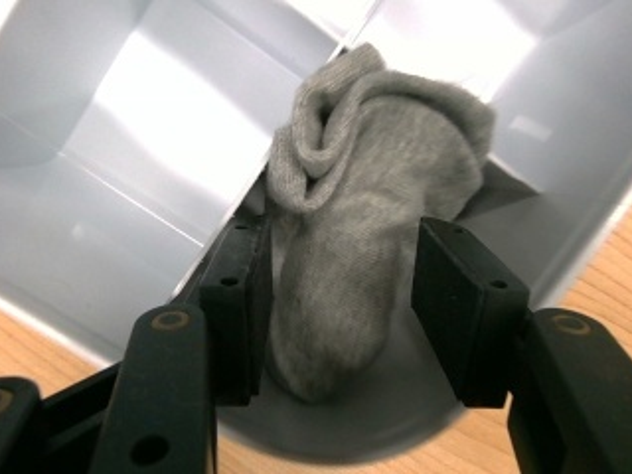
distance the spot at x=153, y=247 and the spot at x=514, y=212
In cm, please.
10.8
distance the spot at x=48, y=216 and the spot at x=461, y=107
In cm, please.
10.6
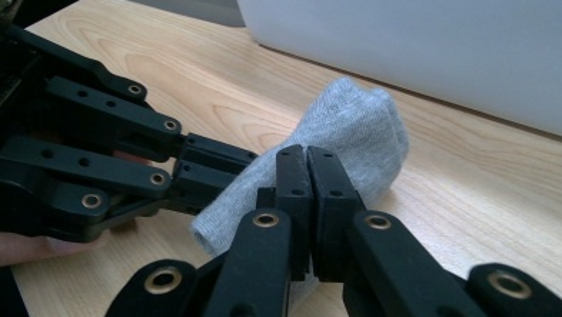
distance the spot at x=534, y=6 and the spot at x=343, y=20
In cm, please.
8.4
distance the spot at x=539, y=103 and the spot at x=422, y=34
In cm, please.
5.8
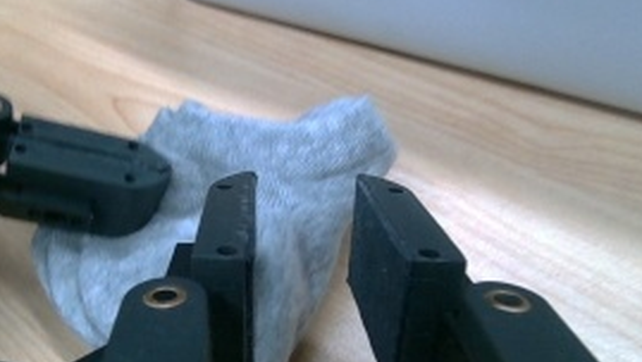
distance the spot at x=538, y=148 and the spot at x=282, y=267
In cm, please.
10.1
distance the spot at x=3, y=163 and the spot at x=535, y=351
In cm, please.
13.1
